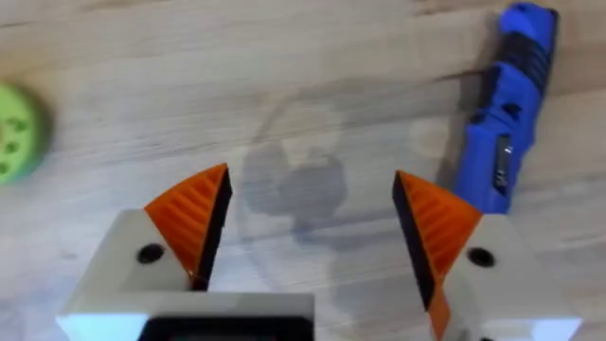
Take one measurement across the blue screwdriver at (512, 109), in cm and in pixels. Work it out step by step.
Actual span ≈ 4.9 cm
Edges: (478, 99), (537, 117)
Span in the image = √((537 − 478)² + (117 − 99)²) = 62 px
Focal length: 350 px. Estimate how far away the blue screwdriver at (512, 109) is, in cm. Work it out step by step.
Depth = focal length × actual span / span in the image = 350 × 4.9 / 62 = 27.7 cm
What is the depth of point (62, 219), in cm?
31.5
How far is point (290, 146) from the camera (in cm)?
31.4
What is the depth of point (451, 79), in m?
0.313
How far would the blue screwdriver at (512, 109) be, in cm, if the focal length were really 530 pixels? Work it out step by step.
Depth = focal length × actual span / span in the image = 530 × 4.9 / 62 = 41.9 cm
